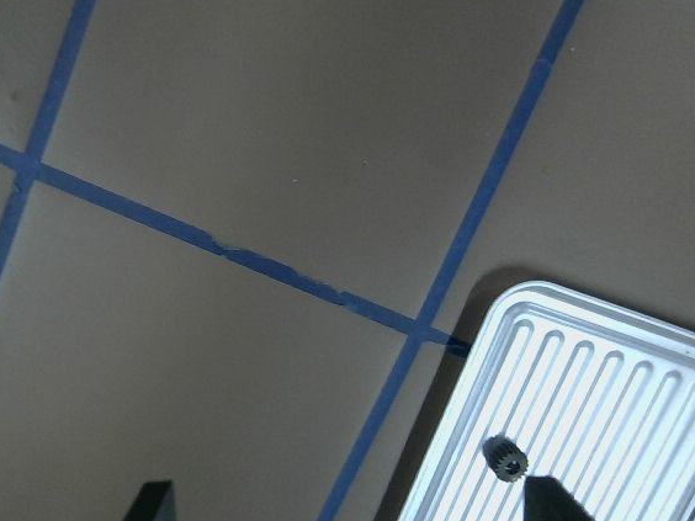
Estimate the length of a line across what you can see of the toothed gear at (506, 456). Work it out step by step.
True span ≈ 2.0 cm
Edge pixels: (492, 469), (516, 447)
Span in the image = √((516 - 492)² + (469 - 447)²) = 33 px
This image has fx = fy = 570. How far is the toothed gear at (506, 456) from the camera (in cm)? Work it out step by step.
Depth = focal length · true span / span in the image = 570 · 2.0 / 33 = 34.5 cm
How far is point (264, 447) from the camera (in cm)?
35.3
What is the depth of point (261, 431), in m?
0.35
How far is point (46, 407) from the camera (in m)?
0.34
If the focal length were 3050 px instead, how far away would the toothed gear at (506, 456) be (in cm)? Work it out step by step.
Depth = focal length · true span / span in the image = 3050 · 2.0 / 33 = 184.8 cm
